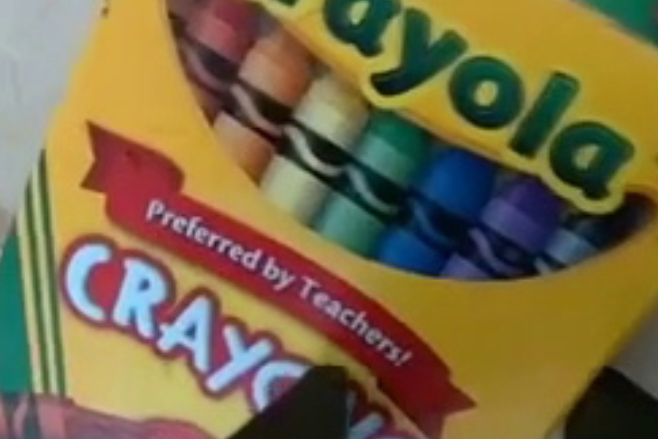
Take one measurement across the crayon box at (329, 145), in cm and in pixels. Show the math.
True size ≈ 6.8 cm
Opposite edges: (104, 2), (630, 337)
Size in pixels = sqrt((630 - 104)^2 + (337 - 2)^2) = 624 px
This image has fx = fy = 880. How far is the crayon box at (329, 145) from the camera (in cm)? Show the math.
Distance from the camera = focal length * true size / size in pixels = 880 * 6.8 / 624 = 9.6 cm
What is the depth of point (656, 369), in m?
0.108
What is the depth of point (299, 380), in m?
0.098
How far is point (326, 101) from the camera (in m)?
0.094
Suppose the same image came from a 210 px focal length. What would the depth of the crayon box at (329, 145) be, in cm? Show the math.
Distance from the camera = focal length * true size / size in pixels = 210 * 6.8 / 624 = 2.3 cm
